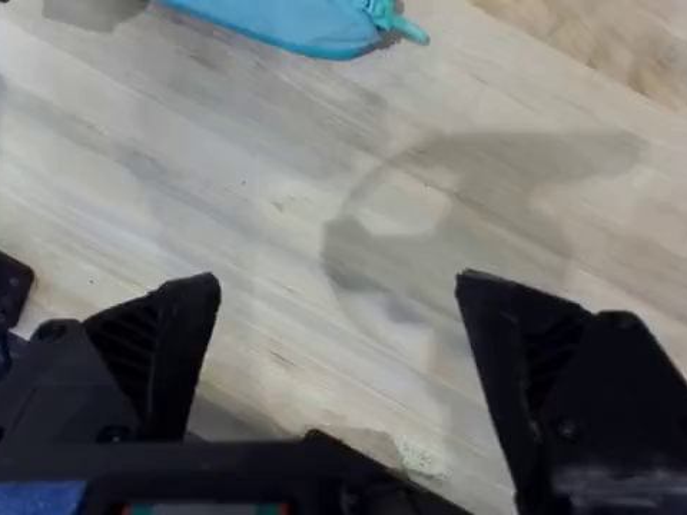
point column 236, row 52 camera depth (cm) ... 42.7
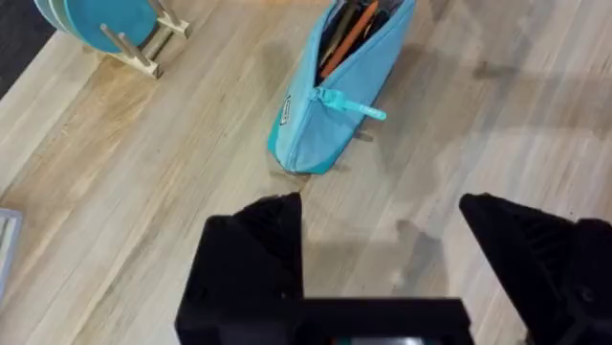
point column 360, row 166 camera depth (cm) ... 40.4
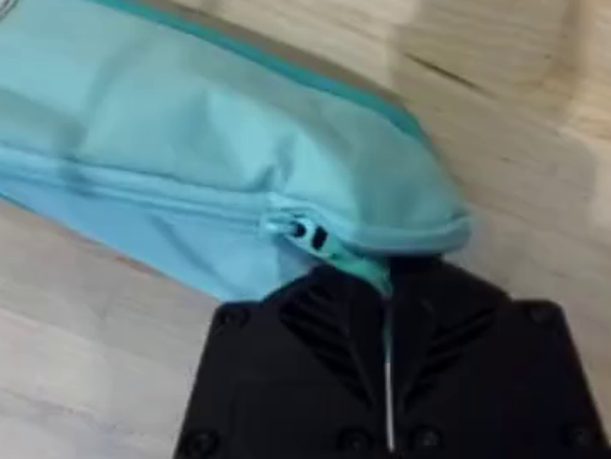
point column 69, row 178 camera depth (cm) ... 19.6
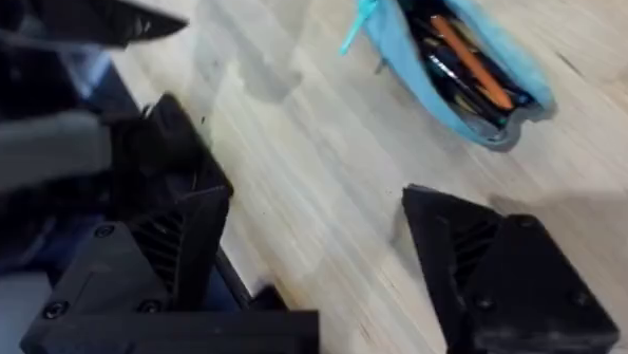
point column 224, row 147 camera depth (cm) ... 55.0
